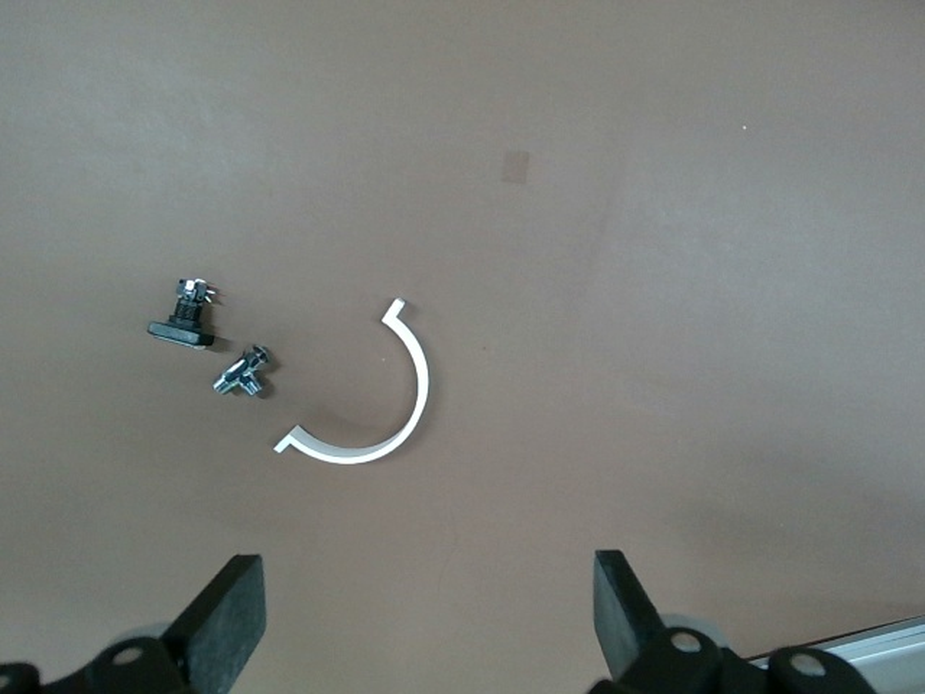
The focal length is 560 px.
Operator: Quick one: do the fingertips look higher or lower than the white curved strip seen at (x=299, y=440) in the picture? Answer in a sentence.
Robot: The fingertips are lower in the picture.
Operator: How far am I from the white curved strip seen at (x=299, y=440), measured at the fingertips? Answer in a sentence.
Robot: From the end effector fingertips to the white curved strip seen at (x=299, y=440) it is 42.0 cm.
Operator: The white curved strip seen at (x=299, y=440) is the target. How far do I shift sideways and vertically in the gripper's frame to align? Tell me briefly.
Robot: Move 15.6 cm to the left and 5.8 cm down.
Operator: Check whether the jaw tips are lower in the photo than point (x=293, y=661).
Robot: No.
